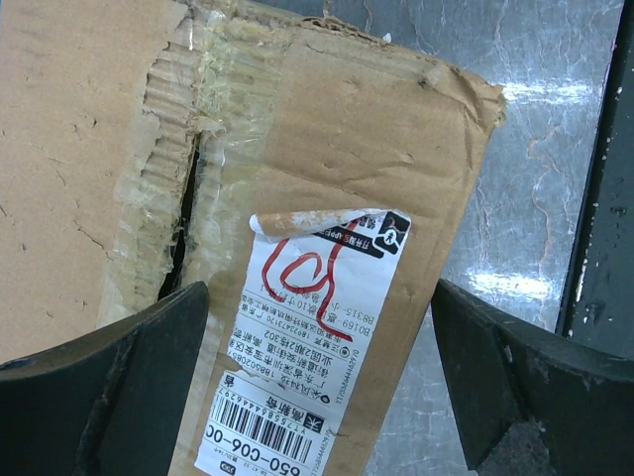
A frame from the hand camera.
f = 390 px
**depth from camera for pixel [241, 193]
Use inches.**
5.3 in

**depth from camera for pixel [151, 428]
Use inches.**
4.0 in

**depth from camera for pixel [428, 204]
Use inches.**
4.7 in

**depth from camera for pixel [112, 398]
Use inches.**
3.3 in

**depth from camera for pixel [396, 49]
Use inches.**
4.5 in

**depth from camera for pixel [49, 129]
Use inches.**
6.0 in

